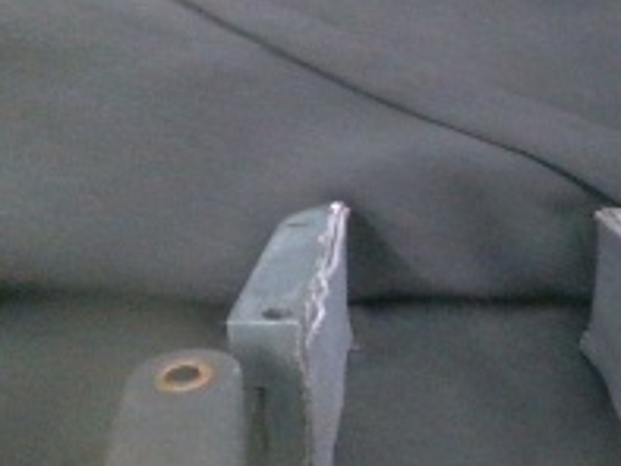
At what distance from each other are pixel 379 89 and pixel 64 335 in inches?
2.80

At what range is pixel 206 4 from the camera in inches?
5.45

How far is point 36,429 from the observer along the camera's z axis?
12.4 cm

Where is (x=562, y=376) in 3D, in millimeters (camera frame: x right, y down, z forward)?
(46, 26, 120)

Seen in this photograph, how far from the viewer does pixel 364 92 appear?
0.130 m

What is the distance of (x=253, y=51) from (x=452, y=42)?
4.0cm

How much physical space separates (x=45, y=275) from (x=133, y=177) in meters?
0.022

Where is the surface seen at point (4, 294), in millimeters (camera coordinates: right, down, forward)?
(-53, 11, 129)

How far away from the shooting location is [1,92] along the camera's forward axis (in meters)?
0.135

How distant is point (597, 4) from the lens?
0.145 metres

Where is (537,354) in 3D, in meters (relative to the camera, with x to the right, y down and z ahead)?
(0.042, 0.022, 0.122)

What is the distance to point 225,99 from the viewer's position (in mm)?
130

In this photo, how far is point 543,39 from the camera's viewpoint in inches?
5.48

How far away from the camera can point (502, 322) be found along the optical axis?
0.410 feet

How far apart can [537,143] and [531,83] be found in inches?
0.70

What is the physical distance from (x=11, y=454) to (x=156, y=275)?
0.039 meters

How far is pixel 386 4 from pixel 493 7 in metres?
0.023

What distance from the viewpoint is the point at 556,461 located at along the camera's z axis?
0.115m
